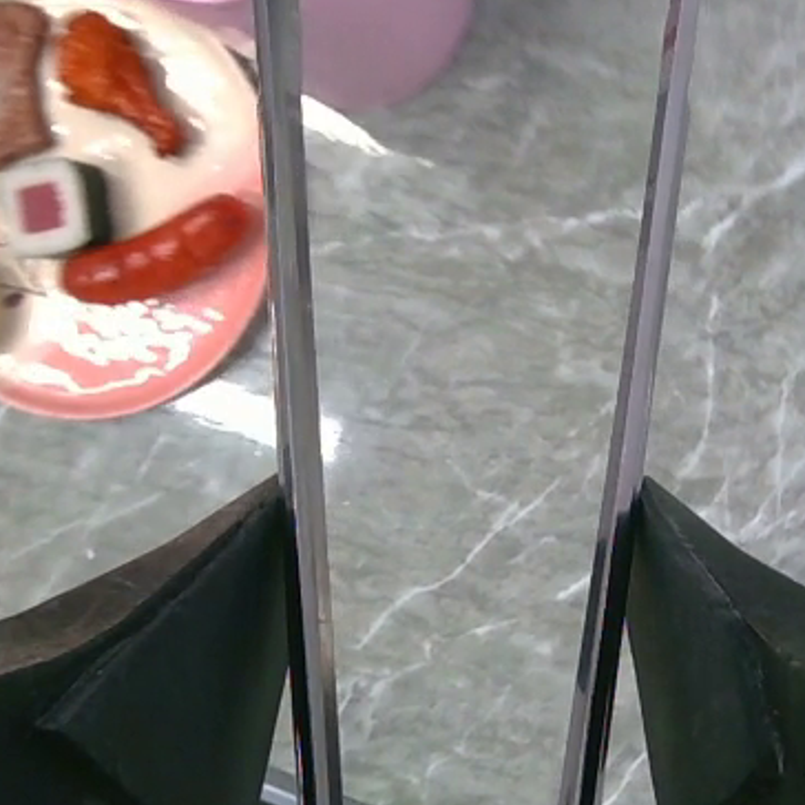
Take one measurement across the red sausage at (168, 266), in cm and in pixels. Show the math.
Actual size ≈ 3.0 cm
Edges: (152, 228), (178, 291)
Apparent size = √((178 - 152)² + (291 - 228)²) = 68 px
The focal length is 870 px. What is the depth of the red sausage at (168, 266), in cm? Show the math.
Depth = focal length · actual size / apparent size = 870 · 3.0 / 68 = 38.4 cm
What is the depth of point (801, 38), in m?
0.37
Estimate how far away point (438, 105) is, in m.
0.40
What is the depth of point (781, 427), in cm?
39.3
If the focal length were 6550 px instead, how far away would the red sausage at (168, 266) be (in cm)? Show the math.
Depth = focal length · actual size / apparent size = 6550 · 3.0 / 68 = 289.0 cm
